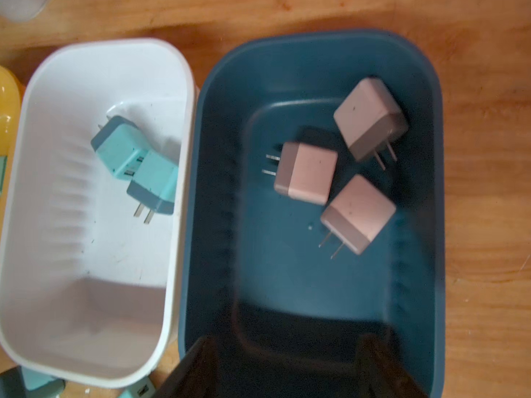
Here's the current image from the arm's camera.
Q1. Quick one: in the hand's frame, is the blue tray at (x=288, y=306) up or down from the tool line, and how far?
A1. down 0.081 m

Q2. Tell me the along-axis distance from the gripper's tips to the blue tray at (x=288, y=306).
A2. ~0.096 m

